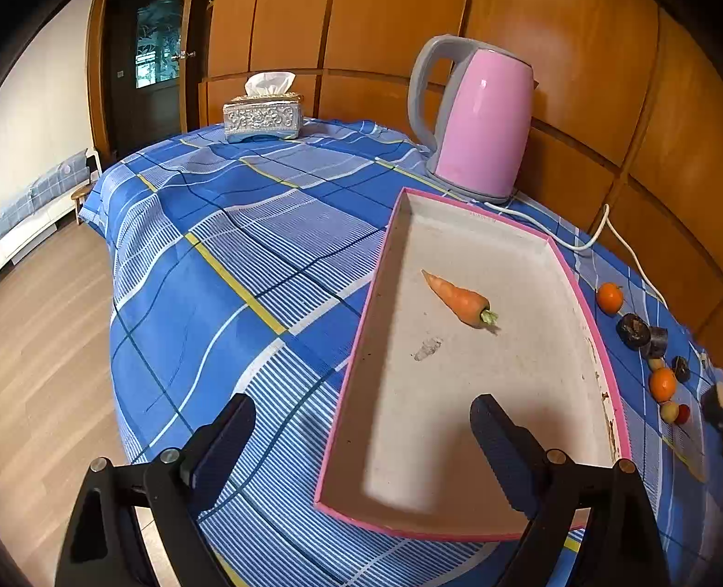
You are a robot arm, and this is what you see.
Could you check which is nearer to the camera, the pink kettle at column 480, row 122 or the spot at pixel column 343, row 170?
A) the pink kettle at column 480, row 122
B) the spot at pixel column 343, row 170
A)
In this picture, how far from the camera is the spot at pixel column 358, row 345?
A) 3 inches
B) 5 inches
C) 21 inches
D) 11 inches
B)
Which is nearer to the camera, would you say: the spot at pixel column 422, row 368 or the silver tissue box at column 263, row 115?
A) the spot at pixel column 422, row 368
B) the silver tissue box at column 263, row 115
A)
